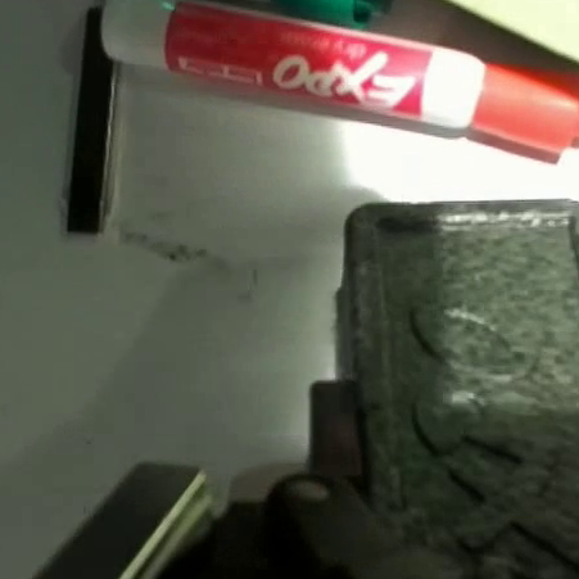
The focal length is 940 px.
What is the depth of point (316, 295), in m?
0.241
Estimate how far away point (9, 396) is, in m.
0.259
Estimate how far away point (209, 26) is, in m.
0.234
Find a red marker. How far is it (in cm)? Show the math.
Position in the image: (394, 76)
Endpoints: (344, 104), (359, 32)
Size in the image = sqrt((359 - 344)^2 + (104 - 32)^2) = 74 px
True size ≈ 1.7 cm
Distance from the camera = focal length * true size / size in the image = 940 * 1.7 / 74 = 21.6 cm
